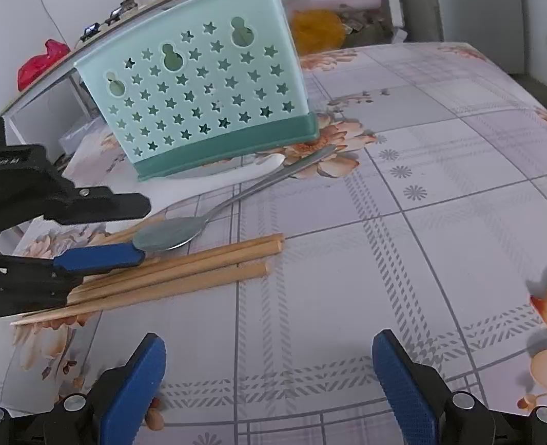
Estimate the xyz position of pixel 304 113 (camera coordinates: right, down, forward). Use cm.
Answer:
(2.4, -8.8, 24.4)

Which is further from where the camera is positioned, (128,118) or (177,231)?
(128,118)

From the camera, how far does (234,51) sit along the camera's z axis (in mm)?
210

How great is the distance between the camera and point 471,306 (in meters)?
0.11

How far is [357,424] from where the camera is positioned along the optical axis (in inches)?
3.70

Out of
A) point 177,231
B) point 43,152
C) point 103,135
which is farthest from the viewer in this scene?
point 103,135

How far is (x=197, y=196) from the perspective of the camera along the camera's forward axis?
0.24 metres

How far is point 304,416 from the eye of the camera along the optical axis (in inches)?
4.00

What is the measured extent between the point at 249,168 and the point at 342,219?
10.1 cm

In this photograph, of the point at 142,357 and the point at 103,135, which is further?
the point at 103,135

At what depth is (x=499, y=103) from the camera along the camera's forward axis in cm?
23.8

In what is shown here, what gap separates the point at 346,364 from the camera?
0.11m

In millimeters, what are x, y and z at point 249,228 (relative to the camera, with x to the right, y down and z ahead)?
(-15, 4, 195)

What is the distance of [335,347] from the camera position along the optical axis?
0.12m

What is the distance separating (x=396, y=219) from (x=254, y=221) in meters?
0.09

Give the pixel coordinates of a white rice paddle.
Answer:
(222, 175)

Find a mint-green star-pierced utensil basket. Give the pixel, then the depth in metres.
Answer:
[201, 89], 0.234 metres

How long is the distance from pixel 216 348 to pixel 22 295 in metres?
0.14

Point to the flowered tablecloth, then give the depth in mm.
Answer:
[417,206], 167 mm

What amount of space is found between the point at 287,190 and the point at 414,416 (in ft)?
0.55

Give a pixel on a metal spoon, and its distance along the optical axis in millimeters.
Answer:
(242, 197), 223 millimeters
